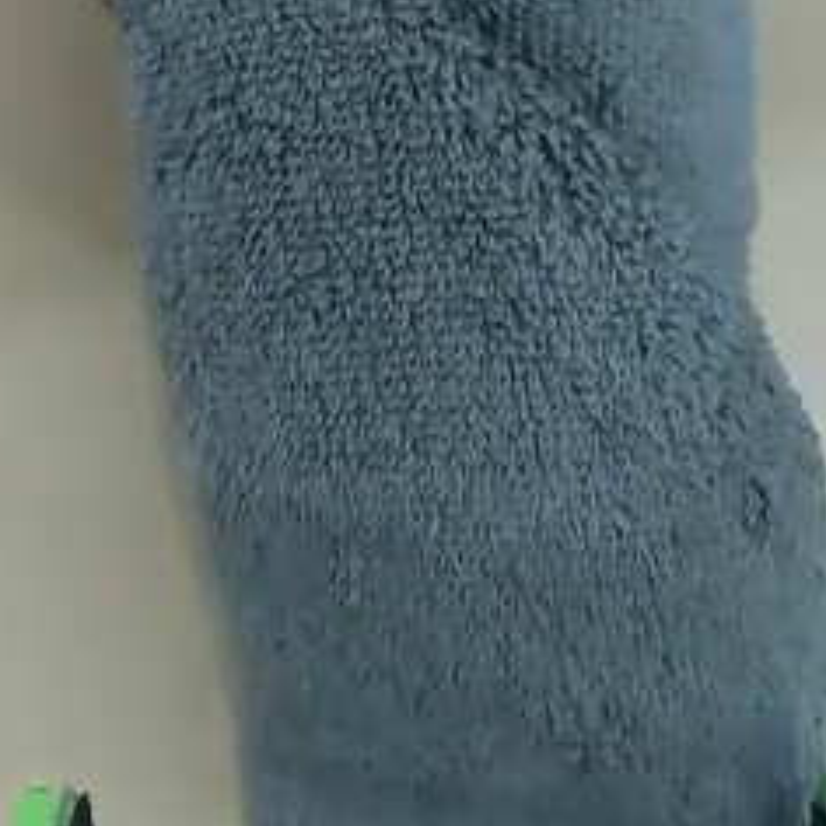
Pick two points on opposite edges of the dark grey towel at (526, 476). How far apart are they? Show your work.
Real size ≈ 7.7 cm
Edge pixels: (198, 525), (818, 434)
Size in pixels = √((818 - 198)² + (525 - 434)²) = 627 px
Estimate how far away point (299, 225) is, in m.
0.132
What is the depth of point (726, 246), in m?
0.143
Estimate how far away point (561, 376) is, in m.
0.132
